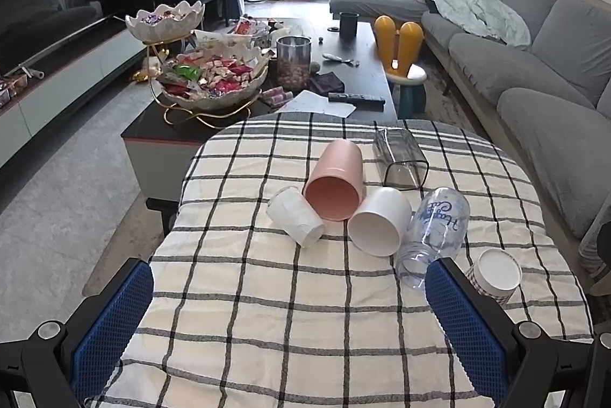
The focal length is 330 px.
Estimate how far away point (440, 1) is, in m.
1.953
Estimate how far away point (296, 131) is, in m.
0.600
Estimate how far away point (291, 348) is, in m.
0.295
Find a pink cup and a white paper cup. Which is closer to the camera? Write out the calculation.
Pink cup: at (336, 188), depth ≈ 41.2 cm
White paper cup: at (378, 225), depth ≈ 36.1 cm
Comparison: 36.1 < 41.2
Closer: white paper cup
